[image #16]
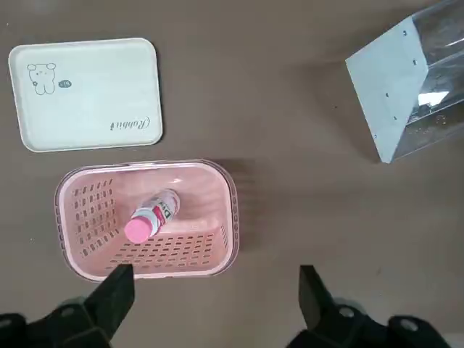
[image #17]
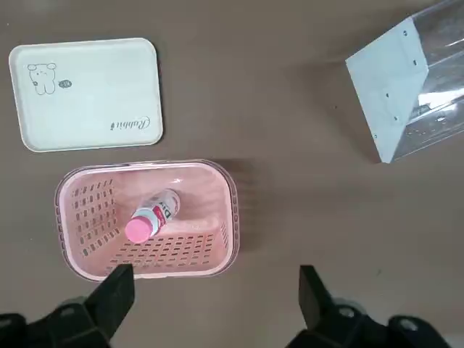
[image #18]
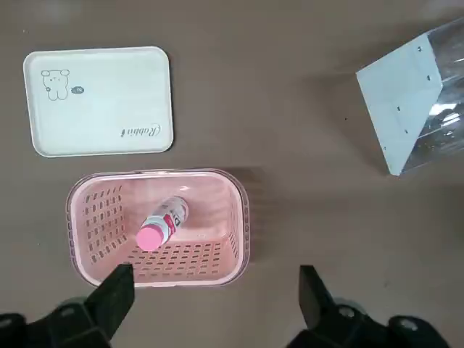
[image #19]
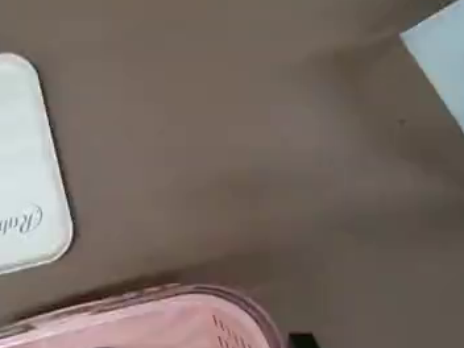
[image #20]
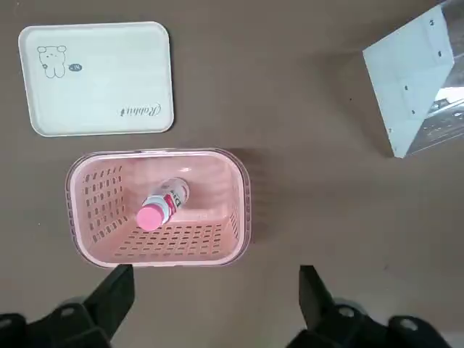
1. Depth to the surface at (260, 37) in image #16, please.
587 mm
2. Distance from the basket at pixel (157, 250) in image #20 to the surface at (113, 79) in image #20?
364 mm
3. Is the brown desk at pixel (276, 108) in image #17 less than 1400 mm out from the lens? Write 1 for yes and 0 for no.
1
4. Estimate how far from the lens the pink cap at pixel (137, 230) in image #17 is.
432 mm
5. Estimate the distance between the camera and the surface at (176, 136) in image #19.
542 mm
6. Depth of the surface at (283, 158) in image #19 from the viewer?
563 mm
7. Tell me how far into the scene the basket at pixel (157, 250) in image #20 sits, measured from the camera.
524 mm
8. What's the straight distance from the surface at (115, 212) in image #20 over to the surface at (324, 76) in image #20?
520 mm
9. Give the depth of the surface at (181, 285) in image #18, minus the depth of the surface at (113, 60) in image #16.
-107 mm
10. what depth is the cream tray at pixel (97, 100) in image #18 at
603 mm
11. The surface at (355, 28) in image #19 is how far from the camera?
584 mm
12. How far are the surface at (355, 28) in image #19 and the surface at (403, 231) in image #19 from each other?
229 mm
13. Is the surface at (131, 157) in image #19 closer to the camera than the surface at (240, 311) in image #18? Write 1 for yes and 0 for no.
1
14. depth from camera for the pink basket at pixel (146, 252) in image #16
566 mm
